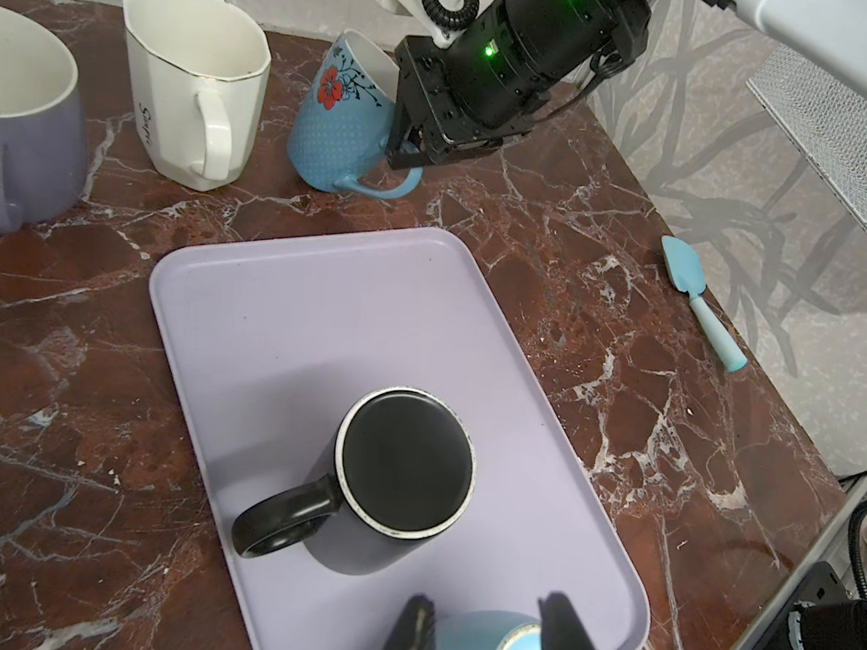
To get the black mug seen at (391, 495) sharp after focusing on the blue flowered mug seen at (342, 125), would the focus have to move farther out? no
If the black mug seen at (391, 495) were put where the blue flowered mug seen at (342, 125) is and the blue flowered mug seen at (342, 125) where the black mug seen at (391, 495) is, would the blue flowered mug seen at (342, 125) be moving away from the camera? no
